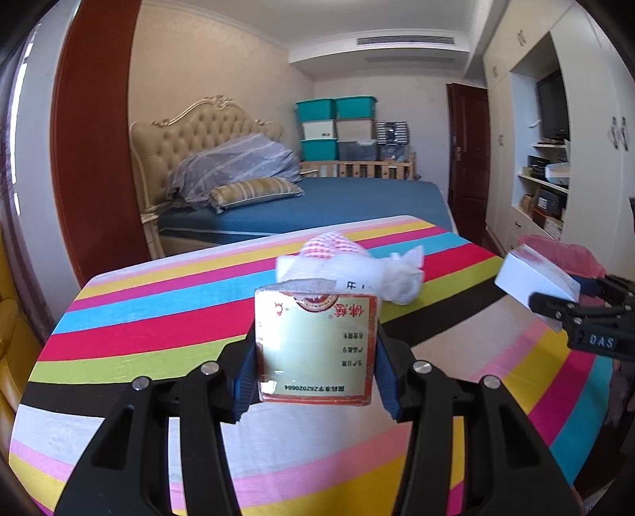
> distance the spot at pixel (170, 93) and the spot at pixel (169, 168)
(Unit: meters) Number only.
0.75
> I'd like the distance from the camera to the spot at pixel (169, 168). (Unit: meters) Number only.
1.64
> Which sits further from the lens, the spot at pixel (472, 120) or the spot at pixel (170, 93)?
spot at pixel (472, 120)
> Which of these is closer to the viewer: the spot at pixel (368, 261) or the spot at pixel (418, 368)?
spot at pixel (418, 368)
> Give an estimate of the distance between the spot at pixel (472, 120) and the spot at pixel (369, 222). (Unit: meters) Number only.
3.77
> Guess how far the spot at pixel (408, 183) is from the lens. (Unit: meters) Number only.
1.96
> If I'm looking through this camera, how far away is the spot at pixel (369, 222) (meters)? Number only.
0.57
